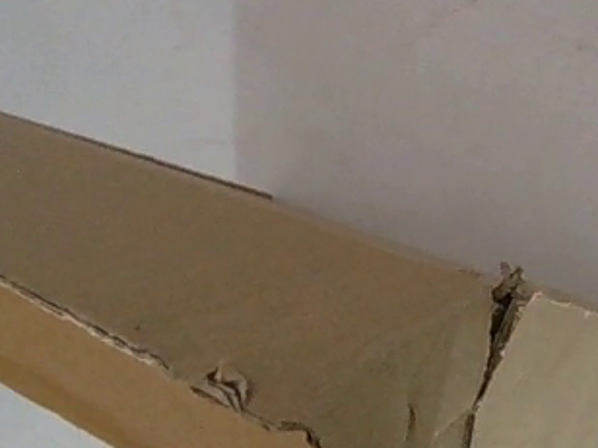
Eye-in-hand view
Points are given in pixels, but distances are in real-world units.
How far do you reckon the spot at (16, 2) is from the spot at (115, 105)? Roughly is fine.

about 10 cm

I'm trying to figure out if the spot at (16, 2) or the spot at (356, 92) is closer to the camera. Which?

the spot at (356, 92)

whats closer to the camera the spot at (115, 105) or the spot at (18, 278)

the spot at (18, 278)

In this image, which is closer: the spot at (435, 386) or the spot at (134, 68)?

the spot at (435, 386)

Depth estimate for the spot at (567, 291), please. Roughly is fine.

about 24 cm

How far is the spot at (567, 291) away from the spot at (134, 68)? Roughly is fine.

about 23 cm

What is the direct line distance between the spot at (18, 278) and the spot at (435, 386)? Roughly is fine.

about 5 cm

